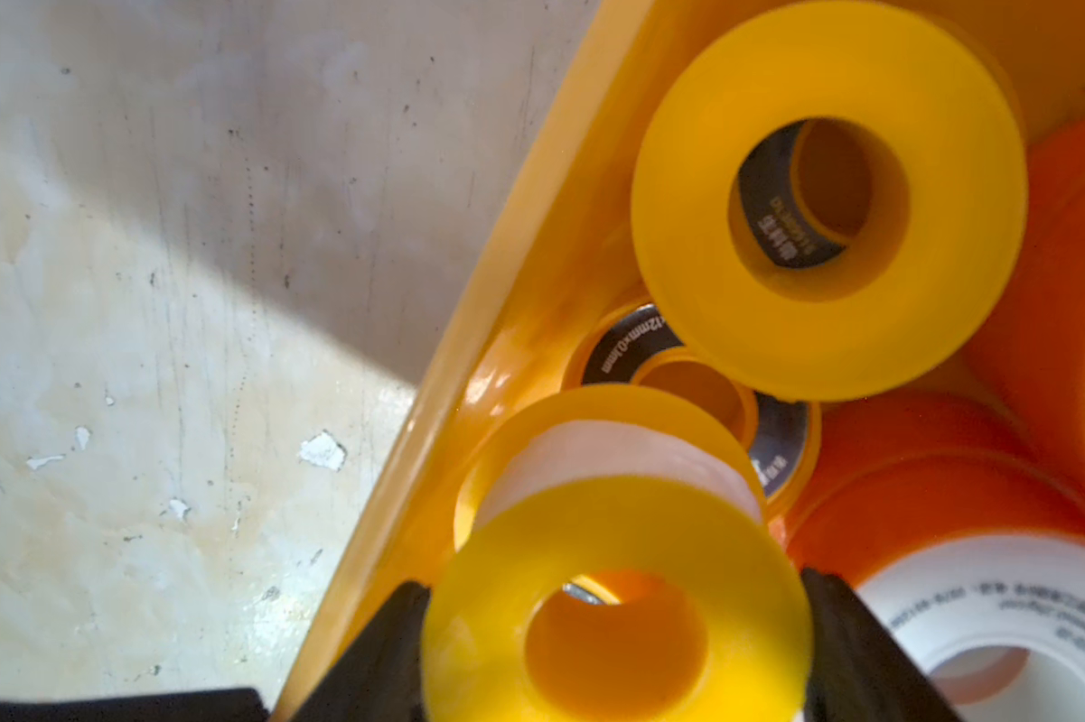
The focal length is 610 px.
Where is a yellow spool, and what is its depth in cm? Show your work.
Pixel: (597, 706)
Endpoints: (422, 642), (810, 642)
Size in the image = 810 − 422 = 388 px
Physical size ≈ 5.7 cm
Distance = focal length × physical size / size in the image = 610 × 5.7 / 388 = 9.0 cm
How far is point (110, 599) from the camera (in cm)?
19.7
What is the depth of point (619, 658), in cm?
10.3
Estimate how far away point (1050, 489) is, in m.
0.107
